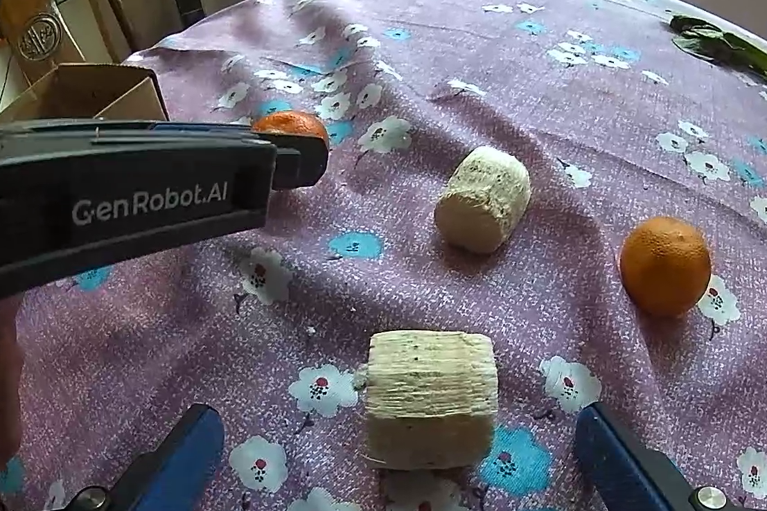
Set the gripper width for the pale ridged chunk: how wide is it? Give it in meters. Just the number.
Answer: 0.03
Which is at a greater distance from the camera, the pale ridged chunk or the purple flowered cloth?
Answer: purple flowered cloth
